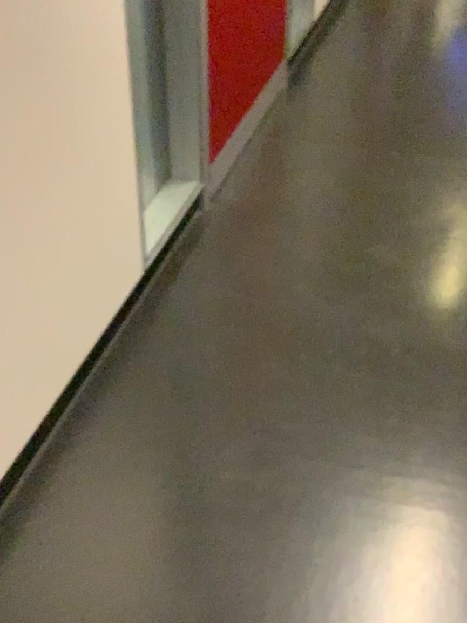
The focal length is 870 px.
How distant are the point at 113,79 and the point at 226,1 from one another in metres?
0.86

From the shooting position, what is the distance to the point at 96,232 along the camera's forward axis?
175cm

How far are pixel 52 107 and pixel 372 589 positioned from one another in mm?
957

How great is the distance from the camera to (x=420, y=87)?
3.29m

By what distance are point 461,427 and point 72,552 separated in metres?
0.79

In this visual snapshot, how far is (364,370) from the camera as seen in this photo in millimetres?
1864

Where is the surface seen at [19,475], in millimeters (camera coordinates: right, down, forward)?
(-384, 296, 1554)

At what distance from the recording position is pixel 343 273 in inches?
86.2

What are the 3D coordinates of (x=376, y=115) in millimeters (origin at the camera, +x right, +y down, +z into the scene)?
(499, -684, 3053)

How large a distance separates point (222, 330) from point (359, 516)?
0.62 meters

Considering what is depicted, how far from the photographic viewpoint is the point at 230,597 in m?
1.38

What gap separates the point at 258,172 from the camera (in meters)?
2.69

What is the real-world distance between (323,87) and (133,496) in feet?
7.00

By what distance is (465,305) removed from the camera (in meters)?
2.07

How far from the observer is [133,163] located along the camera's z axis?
1.94 meters

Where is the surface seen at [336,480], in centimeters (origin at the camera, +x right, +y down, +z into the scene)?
(19, 31, 160)

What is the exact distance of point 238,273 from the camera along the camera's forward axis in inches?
86.3
